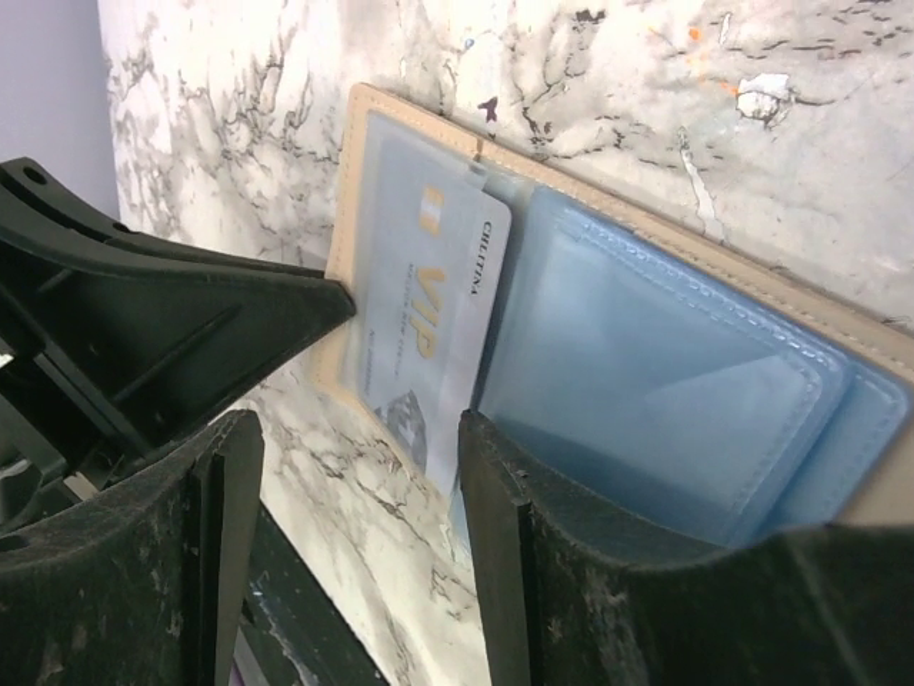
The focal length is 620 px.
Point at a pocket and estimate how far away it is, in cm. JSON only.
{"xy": [420, 309], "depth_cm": 17.4}
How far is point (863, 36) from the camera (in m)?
0.081
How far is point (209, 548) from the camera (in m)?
0.104
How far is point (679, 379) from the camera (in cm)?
10.8
